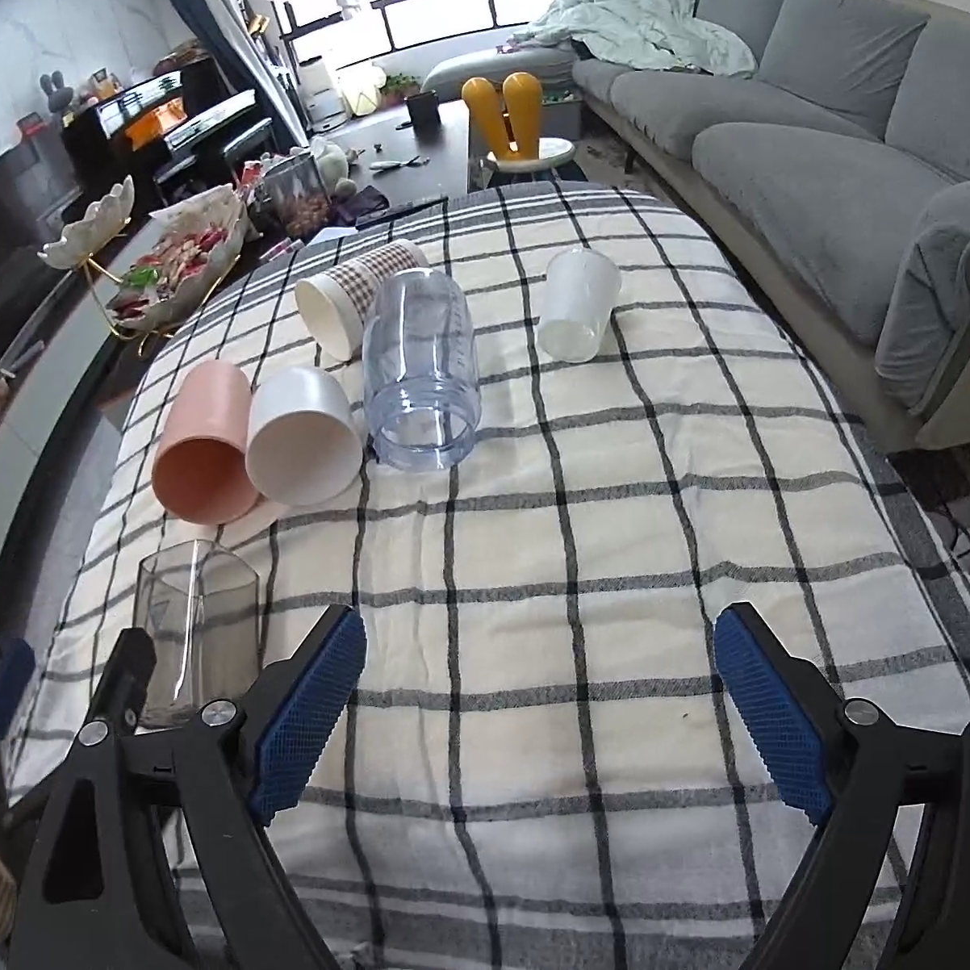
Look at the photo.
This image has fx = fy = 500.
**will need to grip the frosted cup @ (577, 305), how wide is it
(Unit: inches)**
1.8 in

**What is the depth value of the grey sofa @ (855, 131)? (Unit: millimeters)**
877 mm

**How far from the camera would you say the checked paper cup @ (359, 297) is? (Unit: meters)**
0.320 m

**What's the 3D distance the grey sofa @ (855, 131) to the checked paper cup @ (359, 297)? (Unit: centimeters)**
136.6 cm

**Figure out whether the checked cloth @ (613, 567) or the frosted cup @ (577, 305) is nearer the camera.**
The checked cloth

